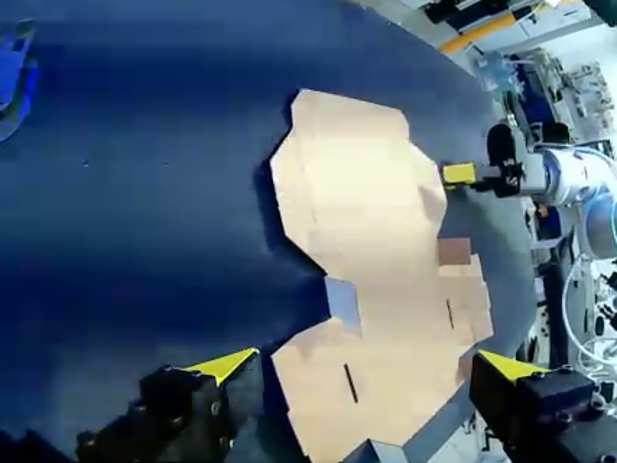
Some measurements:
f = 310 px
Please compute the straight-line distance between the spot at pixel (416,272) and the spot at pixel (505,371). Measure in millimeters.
Around 275 millimeters.
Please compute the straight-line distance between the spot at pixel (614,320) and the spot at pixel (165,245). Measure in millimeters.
Around 1740 millimeters.
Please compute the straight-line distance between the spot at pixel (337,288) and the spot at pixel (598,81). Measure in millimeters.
Around 5250 millimeters.
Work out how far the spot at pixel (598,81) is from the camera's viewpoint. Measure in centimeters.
Its depth is about 253.2 centimeters.
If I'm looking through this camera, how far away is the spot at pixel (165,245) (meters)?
Close to 0.196 meters.
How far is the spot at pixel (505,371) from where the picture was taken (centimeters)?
Approximately 7.3 centimeters.
